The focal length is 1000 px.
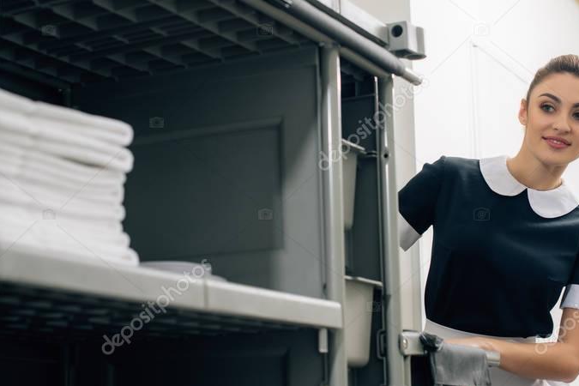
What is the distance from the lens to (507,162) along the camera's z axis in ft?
7.03

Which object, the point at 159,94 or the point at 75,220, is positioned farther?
the point at 159,94

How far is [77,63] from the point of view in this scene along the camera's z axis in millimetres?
1491

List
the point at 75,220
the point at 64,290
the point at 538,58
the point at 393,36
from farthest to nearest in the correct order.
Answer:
the point at 538,58
the point at 393,36
the point at 75,220
the point at 64,290

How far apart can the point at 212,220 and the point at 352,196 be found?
0.23 meters

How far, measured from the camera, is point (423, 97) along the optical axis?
2676mm

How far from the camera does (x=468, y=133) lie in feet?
9.79

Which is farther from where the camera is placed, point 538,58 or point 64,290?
point 538,58

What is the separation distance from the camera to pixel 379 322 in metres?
1.52

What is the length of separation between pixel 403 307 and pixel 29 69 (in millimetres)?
1321

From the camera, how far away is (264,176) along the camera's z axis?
4.81ft

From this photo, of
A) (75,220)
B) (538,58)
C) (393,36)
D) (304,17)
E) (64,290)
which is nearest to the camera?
(64,290)

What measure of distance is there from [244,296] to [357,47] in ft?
1.57

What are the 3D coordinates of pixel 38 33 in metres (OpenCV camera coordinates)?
(-0.34, -0.22, 1.36)

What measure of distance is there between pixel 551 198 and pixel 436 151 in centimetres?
67

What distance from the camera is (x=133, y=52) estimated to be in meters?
1.45

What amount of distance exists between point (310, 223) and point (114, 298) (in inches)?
18.9

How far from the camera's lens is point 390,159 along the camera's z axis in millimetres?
1592

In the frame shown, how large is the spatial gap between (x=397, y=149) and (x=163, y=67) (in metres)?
1.12

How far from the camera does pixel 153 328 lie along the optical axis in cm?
131

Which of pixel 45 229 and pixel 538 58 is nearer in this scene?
pixel 45 229

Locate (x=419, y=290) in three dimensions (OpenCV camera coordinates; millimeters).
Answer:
(337, 254, 2597)

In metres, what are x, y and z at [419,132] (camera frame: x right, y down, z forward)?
(0.34, -0.16, 2.63)
